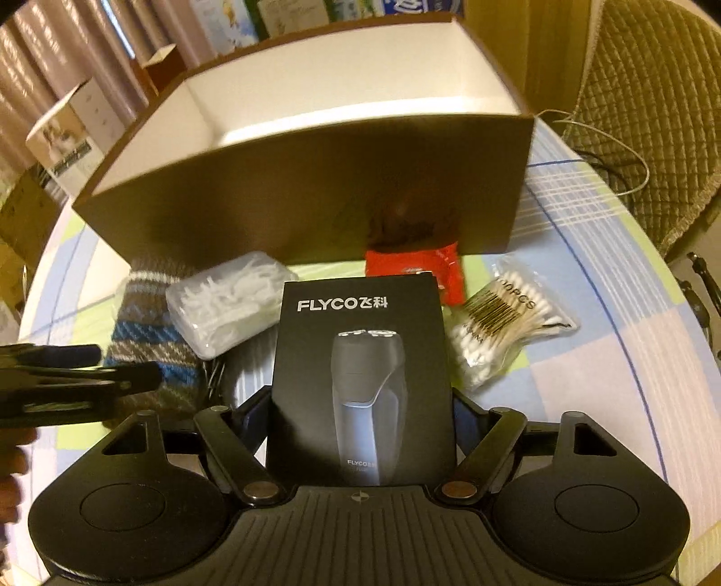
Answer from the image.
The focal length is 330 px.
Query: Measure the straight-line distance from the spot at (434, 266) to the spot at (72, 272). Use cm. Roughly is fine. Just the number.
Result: 48
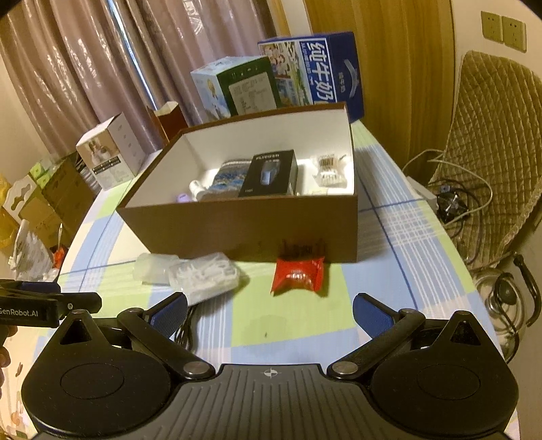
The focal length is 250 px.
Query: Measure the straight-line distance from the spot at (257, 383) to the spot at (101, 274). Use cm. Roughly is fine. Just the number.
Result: 51
